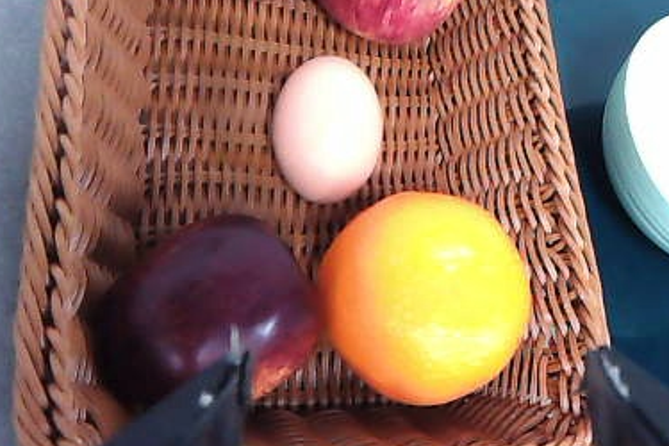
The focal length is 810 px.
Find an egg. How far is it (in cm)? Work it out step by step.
Position in the image: (325, 116)
Edge pixels: (327, 56), (327, 202)
Size in the image = 202 - 56 = 146 px
Physical size ≈ 5.9 cm
Distance = focal length * physical size / size in the image = 810 * 5.9 / 146 = 32.7 cm
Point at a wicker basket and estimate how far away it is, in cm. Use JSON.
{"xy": [163, 72], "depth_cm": 33.0}
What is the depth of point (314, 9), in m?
0.374
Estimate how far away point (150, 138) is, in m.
0.318
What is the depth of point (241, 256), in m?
0.253
